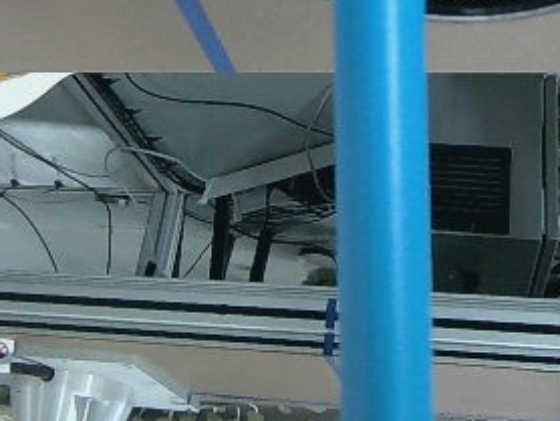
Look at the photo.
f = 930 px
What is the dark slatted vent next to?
It is just to the right of the blue pole.
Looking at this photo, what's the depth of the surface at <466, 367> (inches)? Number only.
38.3
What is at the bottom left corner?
It is a clear, shiny plastic-looking object.
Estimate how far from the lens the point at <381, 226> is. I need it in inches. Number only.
5.5
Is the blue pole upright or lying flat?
Upright
